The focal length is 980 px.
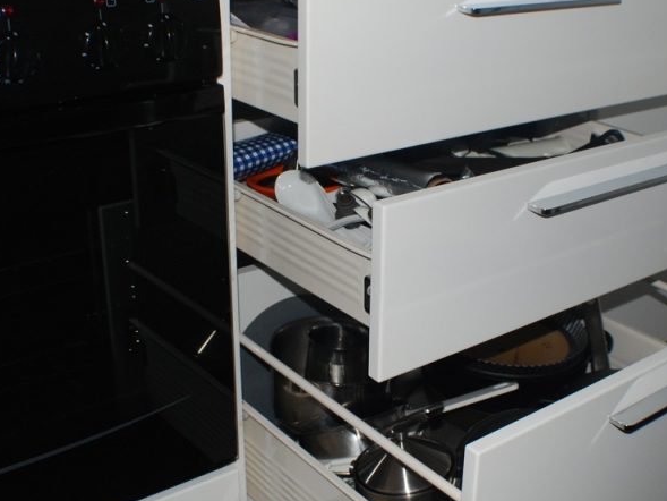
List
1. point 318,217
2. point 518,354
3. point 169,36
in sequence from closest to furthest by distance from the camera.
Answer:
point 169,36
point 318,217
point 518,354

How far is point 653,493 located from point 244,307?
66cm

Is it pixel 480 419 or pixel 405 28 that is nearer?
pixel 405 28

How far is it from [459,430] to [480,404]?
0.19ft

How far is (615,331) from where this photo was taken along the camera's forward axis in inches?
57.9

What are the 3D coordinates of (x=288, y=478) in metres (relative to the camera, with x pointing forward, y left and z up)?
(1.18, 0.05, -0.27)

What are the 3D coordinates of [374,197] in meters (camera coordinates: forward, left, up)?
(1.15, -0.05, 0.06)

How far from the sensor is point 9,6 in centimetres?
84

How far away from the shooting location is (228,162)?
1.03 metres

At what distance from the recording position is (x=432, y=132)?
1.07 m

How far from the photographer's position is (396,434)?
1.16 m

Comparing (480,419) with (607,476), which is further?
(480,419)

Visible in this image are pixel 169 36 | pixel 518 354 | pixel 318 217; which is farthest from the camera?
pixel 518 354

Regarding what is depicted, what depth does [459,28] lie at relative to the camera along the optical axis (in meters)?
1.03

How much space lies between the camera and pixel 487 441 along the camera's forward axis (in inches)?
34.7

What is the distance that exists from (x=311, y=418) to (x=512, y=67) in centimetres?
51

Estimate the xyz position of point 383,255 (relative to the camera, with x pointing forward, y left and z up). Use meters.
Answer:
(0.91, -0.05, 0.00)

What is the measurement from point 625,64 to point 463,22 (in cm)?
33

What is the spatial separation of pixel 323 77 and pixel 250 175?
0.33m

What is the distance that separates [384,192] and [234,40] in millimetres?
247

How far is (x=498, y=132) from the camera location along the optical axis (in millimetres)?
1430

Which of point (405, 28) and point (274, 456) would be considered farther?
point (274, 456)

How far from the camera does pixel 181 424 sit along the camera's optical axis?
1095mm
